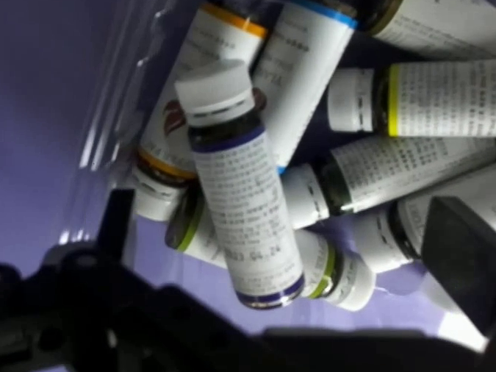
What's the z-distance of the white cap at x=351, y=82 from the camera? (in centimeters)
17.6 cm

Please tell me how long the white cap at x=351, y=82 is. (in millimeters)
21 mm

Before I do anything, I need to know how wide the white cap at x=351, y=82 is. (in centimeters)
1.4 cm

